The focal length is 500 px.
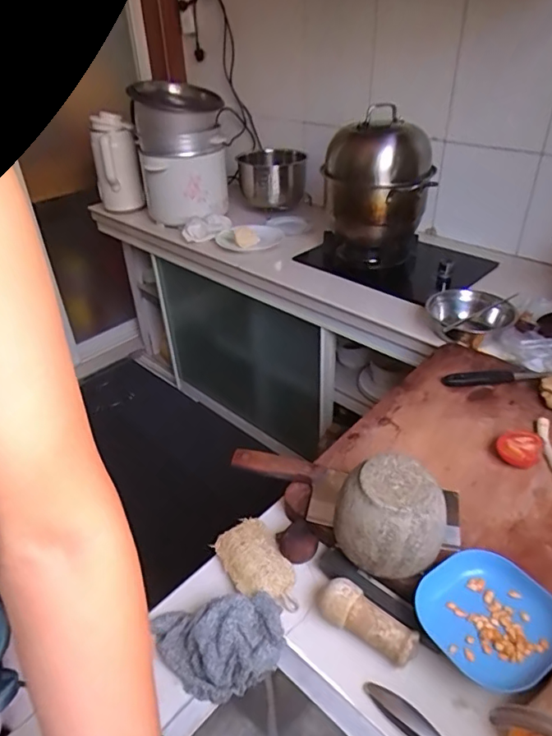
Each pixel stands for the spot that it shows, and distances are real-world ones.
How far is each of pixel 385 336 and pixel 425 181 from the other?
0.410m

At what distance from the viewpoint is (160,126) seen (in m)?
1.525

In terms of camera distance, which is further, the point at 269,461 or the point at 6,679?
the point at 269,461

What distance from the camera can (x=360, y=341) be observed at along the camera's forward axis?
1.199 meters

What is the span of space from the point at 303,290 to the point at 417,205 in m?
0.357

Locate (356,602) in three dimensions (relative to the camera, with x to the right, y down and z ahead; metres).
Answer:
(0.085, 0.248, 0.532)

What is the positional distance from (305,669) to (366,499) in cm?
18.3

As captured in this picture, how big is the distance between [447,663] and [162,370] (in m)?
1.855

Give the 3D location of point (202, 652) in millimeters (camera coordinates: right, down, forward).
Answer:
(-75, 290, 513)

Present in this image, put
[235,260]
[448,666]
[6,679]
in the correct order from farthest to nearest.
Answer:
1. [235,260]
2. [448,666]
3. [6,679]

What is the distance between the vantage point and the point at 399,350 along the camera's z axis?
111.3cm

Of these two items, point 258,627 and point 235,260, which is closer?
point 258,627

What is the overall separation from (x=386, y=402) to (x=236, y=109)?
59.59 inches

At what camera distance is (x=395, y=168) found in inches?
47.52

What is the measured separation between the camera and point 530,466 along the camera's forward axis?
2.224ft

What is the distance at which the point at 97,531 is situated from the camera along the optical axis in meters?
0.310

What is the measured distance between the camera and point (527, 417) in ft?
2.532

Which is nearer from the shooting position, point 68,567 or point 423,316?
point 68,567

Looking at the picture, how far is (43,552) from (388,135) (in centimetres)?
116.4

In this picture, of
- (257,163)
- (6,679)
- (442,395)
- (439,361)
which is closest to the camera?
(6,679)

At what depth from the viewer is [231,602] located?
54.0cm

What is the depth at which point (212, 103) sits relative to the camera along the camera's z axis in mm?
1624

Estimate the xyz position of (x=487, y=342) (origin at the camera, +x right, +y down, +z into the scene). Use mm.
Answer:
(405, -48, 964)
